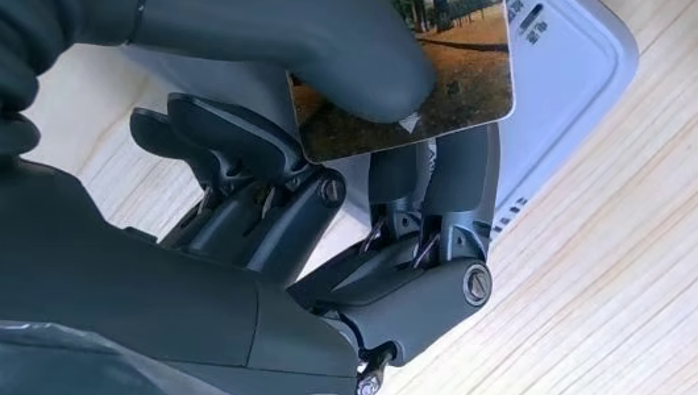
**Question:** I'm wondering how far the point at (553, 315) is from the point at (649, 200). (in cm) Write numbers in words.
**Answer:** Five centimetres.

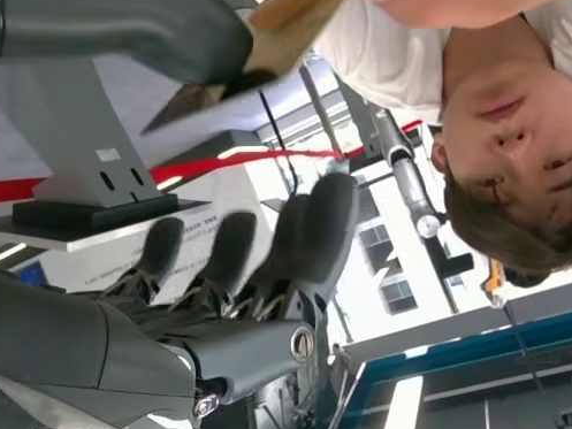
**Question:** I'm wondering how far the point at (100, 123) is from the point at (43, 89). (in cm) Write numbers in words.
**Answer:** Fifteen centimetres.

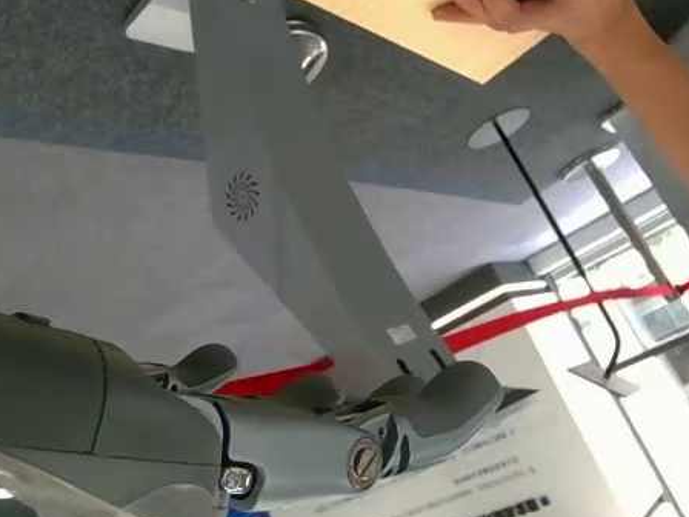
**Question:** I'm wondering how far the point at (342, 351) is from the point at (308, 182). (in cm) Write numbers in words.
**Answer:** Thirty-two centimetres.

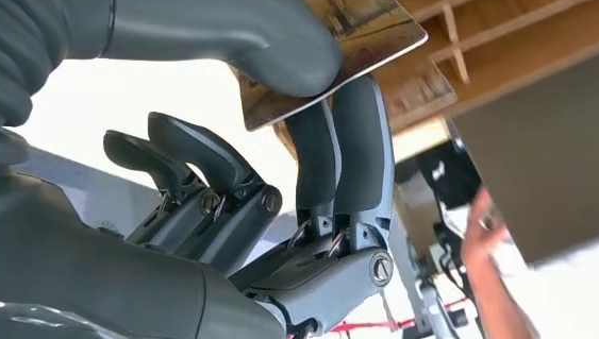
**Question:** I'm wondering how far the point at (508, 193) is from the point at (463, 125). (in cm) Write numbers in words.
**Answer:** Nine centimetres.

